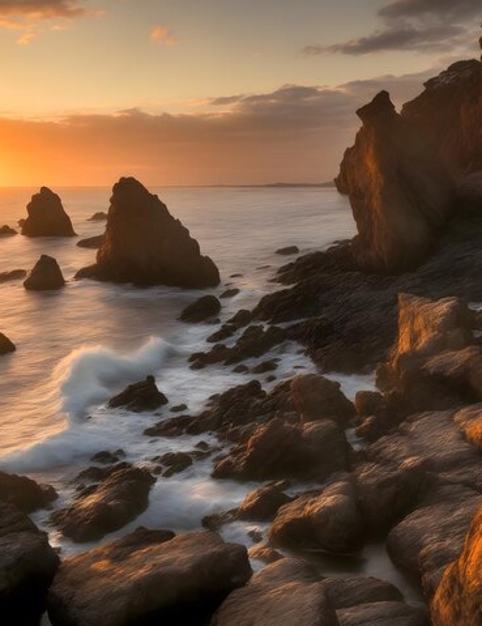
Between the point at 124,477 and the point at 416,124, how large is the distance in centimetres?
3429

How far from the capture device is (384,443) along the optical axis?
1880 centimetres

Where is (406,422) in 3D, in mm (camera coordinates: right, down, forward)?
(4701, 3109, 19633)

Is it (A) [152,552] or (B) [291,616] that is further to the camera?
(A) [152,552]

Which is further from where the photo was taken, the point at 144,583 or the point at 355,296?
the point at 355,296

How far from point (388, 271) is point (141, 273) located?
24.8 m

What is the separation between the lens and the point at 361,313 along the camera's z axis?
1260 inches

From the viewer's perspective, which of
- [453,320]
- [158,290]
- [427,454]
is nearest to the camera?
[427,454]

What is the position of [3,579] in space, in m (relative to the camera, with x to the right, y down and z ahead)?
(-4.45, 4.99, 13.10)

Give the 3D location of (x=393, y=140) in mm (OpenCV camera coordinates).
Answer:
(8012, -9033, 36423)

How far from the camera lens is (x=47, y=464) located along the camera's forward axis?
2370cm

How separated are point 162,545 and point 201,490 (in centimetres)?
568

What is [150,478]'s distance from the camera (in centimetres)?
2002

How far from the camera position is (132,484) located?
19104mm

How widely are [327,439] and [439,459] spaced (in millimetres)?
3492

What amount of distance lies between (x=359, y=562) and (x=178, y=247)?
40.9 meters

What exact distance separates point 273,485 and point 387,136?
23.8 metres

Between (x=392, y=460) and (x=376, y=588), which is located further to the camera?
(x=392, y=460)

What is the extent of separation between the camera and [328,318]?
108 ft

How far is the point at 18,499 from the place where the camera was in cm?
1938

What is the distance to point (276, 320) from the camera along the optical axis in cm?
3588

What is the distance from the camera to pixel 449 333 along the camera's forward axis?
868 inches

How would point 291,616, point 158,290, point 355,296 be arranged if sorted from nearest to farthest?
point 291,616
point 355,296
point 158,290
